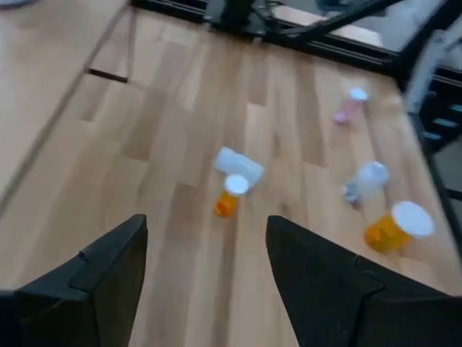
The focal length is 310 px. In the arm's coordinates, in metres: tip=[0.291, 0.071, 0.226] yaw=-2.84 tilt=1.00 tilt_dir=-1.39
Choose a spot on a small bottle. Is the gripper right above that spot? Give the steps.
Small bottle: at (235, 184)
Spot straight below the gripper: (153, 343)
Gap right in the image ≈ 0.076 m
Gap up in the image ≈ 0.151 m
Image right, in the arm's axes = (cos(yaw), sin(yaw)) = (cos(-2.84), sin(-2.84)) = (-0.955, -0.297)
Image up, in the arm's axes = (-sin(yaw), cos(yaw)) = (0.297, -0.955)
Move = gap right · image right + gap up · image up = 0.076 · (-0.955, -0.297) + 0.151 · (0.297, -0.955) = (-0.028, -0.167) m
New position = tip + move = (0.291, 0.071) + (-0.028, -0.167) = (0.263, -0.096) m
Distance to move = √((-0.028)² + (-0.167)²) = 0.169 m
Lined up (within 0.02 m)? 0.169 ≥ 0.02, so no
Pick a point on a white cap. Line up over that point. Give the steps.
White cap: at (410, 216)
Spot straight below the gripper: (153, 343)
Gap right in the image ≈ 0.289 m
Gap up in the image ≈ 0.129 m
Image right, in the arm's axes = (cos(yaw), sin(yaw)) = (cos(-2.84), sin(-2.84)) = (-0.955, -0.297)
Image up, in the arm's axes = (-sin(yaw), cos(yaw)) = (0.297, -0.955)
Move = gap right · image right + gap up · image up = 0.289 · (-0.955, -0.297) + 0.129 · (0.297, -0.955) = (-0.238, -0.209) m
New position = tip + move = (0.291, 0.071) + (-0.238, -0.209) = (0.053, -0.138) m
Distance to move = √((-0.238)² + (-0.209)²) = 0.317 m
Already lined up (within 0.02 m)? 0.317 ≥ 0.02, so no
